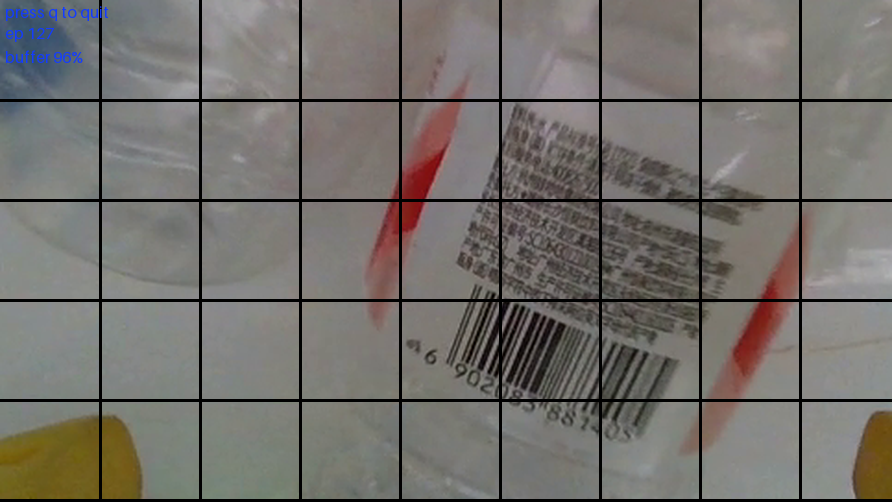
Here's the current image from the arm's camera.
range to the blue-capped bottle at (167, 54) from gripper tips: 10.9 centimeters
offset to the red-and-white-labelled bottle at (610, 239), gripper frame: right: 1.4 centimeters, then up: 2.8 centimeters, then forward: 0.6 centimeters
